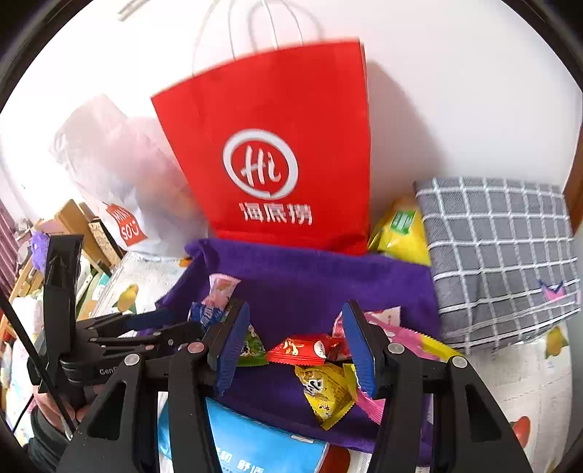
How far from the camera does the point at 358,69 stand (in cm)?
13.0

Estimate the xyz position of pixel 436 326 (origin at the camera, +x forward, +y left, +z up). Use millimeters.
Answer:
(191, -146, -82)

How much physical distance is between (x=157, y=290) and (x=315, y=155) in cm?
32.8

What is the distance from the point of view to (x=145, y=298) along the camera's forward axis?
0.318m

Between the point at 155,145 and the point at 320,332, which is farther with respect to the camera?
the point at 155,145

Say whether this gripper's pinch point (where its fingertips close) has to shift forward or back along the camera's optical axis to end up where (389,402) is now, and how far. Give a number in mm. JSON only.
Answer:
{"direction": "back", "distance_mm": 78}

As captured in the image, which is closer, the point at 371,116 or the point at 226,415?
the point at 226,415

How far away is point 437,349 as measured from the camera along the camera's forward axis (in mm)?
151

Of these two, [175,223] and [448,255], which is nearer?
[448,255]

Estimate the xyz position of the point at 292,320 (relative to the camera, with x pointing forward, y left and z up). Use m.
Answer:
(0.260, 0.005, -0.087)

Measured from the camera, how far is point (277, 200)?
0.250 metres

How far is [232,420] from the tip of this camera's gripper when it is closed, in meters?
0.121

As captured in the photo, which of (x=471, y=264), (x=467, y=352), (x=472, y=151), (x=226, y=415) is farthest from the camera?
(x=472, y=151)

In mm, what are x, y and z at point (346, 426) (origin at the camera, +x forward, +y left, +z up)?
(163, -49, -174)

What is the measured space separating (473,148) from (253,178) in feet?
1.047

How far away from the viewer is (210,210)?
29.5 cm

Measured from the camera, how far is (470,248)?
21.9 centimetres

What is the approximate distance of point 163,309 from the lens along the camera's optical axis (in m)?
0.231

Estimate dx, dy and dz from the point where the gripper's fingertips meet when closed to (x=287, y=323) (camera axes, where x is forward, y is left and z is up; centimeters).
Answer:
(12.9, 1.2, -5.4)

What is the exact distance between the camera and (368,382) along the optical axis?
7.0cm

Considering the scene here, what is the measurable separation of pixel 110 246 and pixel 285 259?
708 mm

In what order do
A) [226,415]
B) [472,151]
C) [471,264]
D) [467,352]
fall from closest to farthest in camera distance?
[226,415] → [467,352] → [471,264] → [472,151]

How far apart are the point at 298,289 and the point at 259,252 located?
75 millimetres

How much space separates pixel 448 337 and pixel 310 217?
0.678 feet

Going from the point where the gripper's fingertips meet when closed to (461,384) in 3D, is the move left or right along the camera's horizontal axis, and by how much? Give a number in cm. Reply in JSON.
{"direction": "right", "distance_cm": 5.5}

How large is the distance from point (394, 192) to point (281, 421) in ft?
1.123

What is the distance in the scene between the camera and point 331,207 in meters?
0.240
